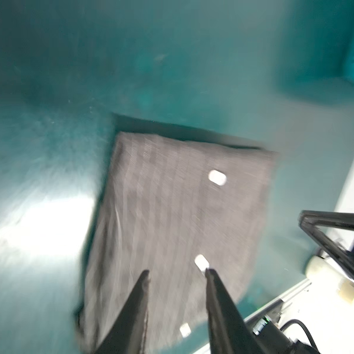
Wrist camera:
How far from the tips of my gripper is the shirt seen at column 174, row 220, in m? 0.089
